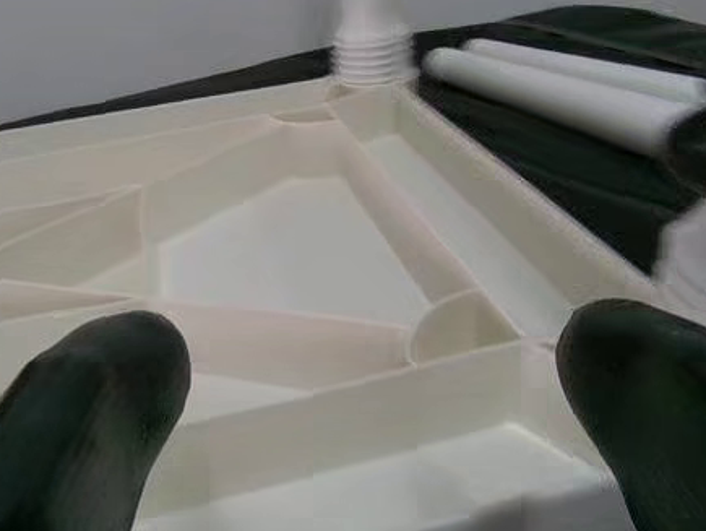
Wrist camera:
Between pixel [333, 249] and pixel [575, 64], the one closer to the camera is pixel [333, 249].
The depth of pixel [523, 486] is 153 mm.
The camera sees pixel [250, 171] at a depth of 325 mm.
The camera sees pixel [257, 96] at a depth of 346 mm.
